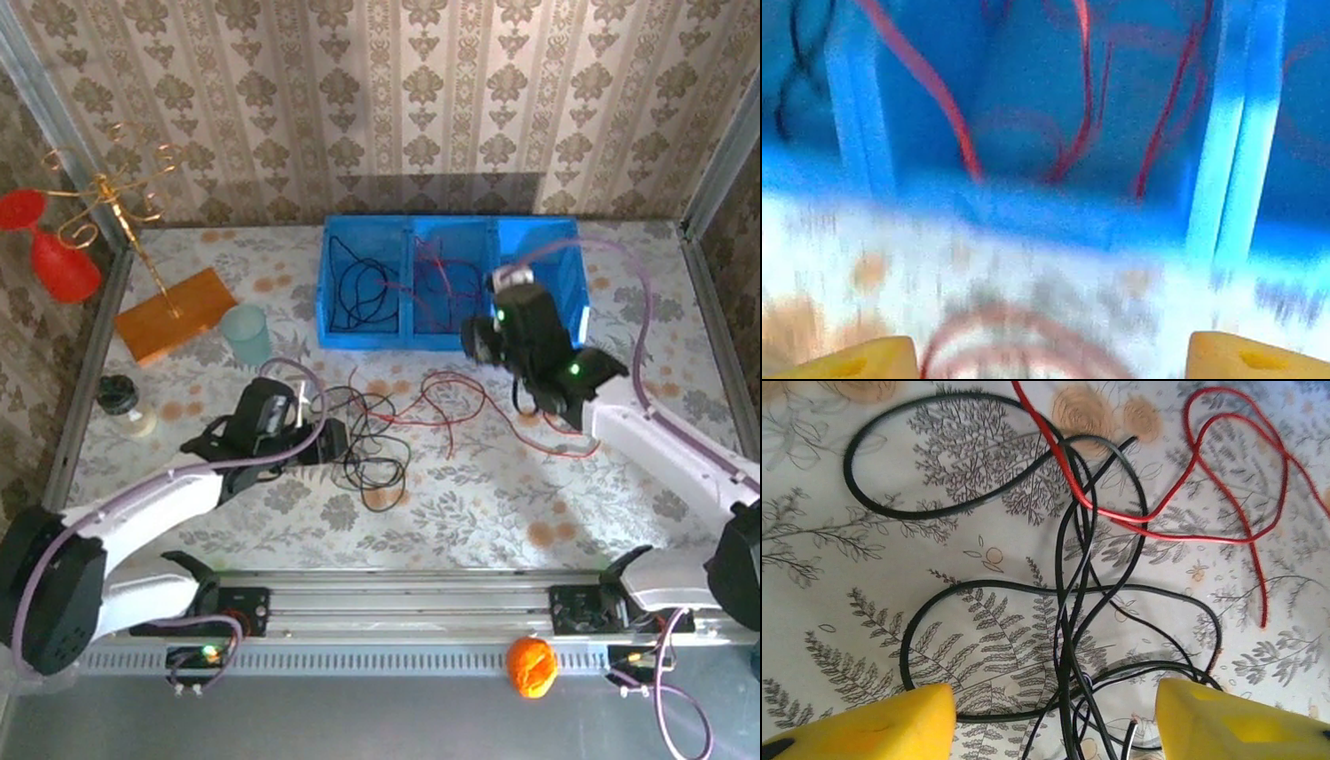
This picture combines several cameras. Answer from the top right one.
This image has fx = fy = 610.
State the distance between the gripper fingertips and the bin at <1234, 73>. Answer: 15cm.
